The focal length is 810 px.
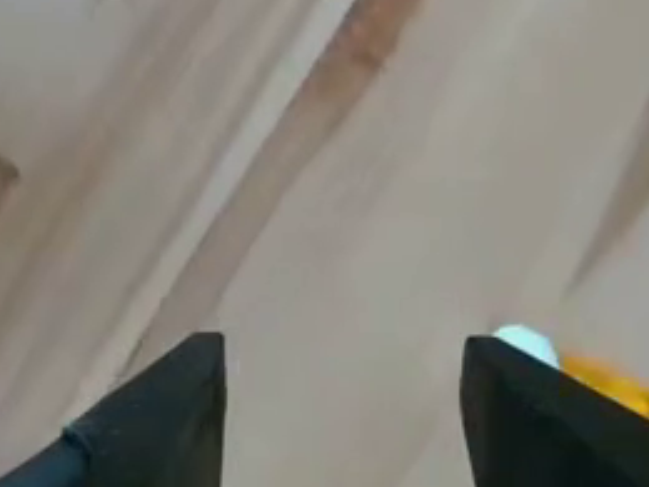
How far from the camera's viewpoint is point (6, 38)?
6.81 inches

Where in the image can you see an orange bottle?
[595, 380]

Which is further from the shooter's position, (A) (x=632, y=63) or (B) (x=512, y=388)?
(A) (x=632, y=63)

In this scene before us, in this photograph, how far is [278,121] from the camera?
20.1cm

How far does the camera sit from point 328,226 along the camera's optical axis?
0.691ft

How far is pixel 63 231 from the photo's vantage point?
7.24 inches

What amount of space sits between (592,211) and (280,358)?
10.5 cm

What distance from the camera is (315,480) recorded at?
0.722ft

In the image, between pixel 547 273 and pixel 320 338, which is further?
pixel 547 273

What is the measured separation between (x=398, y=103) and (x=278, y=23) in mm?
39

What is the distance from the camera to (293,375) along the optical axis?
0.698 ft

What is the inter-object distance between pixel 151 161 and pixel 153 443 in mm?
126

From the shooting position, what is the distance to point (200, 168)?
195 mm

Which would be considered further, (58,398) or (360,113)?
(360,113)

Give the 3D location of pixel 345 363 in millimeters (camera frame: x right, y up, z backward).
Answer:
(5, -32, -218)

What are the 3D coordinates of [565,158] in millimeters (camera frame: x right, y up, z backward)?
(69, 25, -238)

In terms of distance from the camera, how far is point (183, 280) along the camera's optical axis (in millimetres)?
197

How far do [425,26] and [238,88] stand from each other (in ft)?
0.179
